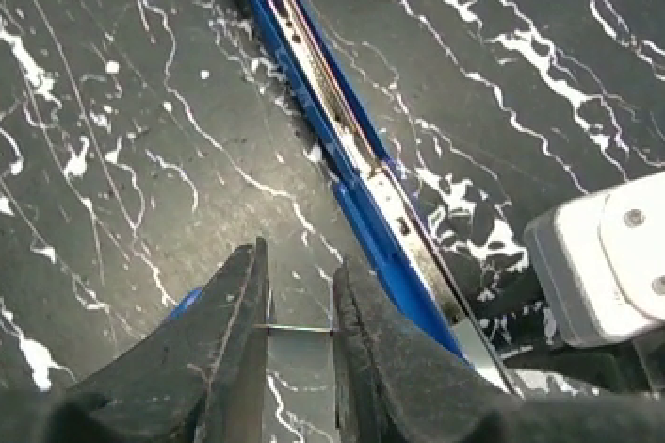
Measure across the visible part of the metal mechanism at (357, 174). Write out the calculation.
True size ≈ 3.4 cm
Endpoints: (336, 186), (391, 157)
Size in the image = √((391 − 336)² + (186 − 157)²) = 62 px
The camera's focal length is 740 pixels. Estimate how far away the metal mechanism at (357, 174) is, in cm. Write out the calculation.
Depth = focal length × true size / size in the image = 740 × 3.4 / 62 = 40.6 cm
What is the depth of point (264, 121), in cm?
40.2
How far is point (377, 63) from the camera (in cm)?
42.0
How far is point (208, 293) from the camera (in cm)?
11.5
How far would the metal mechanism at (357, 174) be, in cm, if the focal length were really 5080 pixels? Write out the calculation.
Depth = focal length × true size / size in the image = 5080 × 3.4 / 62 = 278.6 cm
